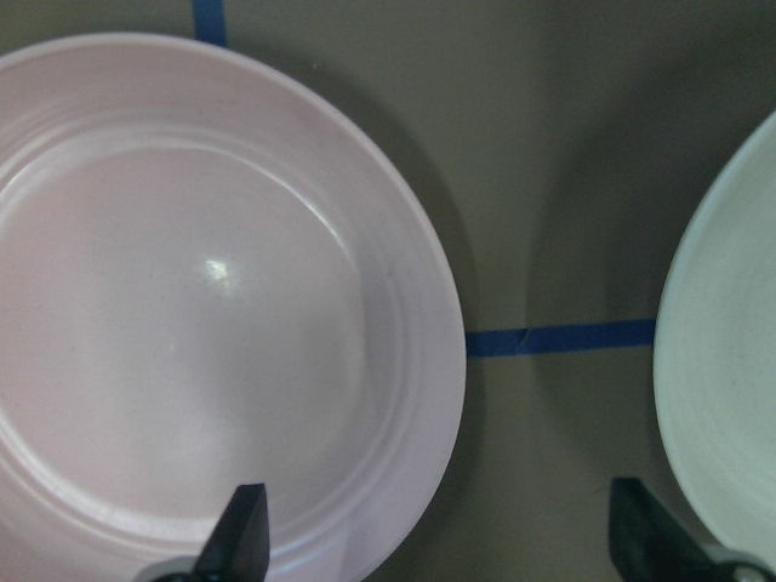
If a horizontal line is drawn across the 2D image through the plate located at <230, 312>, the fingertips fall below it.
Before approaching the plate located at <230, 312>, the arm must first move 7.0 cm to the left and 4.6 cm up.
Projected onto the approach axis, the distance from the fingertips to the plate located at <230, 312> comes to 4.6 cm.
